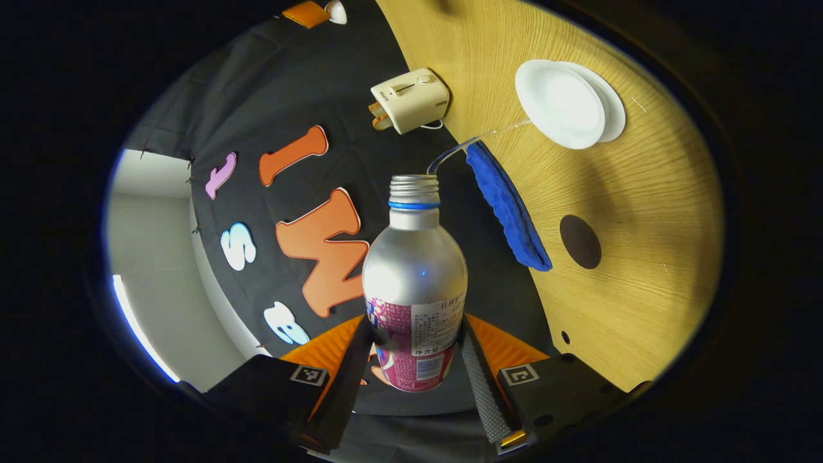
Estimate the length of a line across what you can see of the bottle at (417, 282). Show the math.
Real size: about 5.6 cm
Edges: (363, 284), (467, 281)
Size in the image = sqrt((467 - 363)^2 + (284 - 281)^2) = 104 px
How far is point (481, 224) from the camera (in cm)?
55.9
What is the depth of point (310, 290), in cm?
60.2
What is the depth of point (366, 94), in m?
0.508
